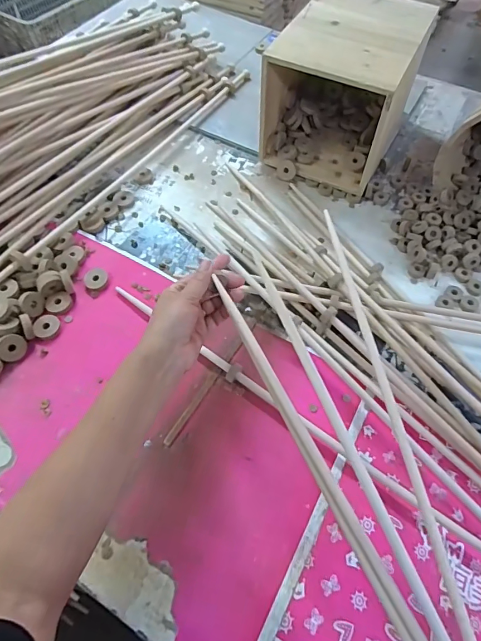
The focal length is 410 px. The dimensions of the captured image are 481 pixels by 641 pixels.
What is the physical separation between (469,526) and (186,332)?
377 mm

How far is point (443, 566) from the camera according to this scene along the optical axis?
14.50 inches

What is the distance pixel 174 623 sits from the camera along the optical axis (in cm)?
43.6

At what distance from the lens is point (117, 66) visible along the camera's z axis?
752 millimetres

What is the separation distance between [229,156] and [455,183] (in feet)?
1.306

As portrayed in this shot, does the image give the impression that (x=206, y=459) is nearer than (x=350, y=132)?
Yes

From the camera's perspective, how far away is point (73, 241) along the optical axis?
0.656 metres

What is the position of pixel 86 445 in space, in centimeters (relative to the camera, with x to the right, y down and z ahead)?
(-13.3, 10.6, 37.7)

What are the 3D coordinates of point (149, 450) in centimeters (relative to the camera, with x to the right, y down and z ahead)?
(-10.6, 15.1, 51.1)

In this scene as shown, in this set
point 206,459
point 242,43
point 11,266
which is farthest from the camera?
point 242,43

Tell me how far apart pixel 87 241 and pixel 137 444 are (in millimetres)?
374

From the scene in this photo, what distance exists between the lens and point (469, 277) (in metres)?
0.612

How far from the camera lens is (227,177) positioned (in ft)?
2.399

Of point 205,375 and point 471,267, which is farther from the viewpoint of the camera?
point 471,267

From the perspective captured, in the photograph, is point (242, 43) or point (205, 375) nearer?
point (205, 375)

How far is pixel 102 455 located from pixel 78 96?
630mm

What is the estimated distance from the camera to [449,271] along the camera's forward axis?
62.2 cm

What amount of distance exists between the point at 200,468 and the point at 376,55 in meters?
0.603

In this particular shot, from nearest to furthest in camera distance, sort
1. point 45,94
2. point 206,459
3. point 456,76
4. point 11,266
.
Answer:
1. point 206,459
2. point 11,266
3. point 45,94
4. point 456,76

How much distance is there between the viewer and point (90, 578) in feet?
1.492

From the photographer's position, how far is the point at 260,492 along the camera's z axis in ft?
1.595

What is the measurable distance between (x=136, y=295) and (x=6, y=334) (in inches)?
6.79

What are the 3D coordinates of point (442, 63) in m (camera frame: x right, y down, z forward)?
(0.955, -1.216, 1.819)
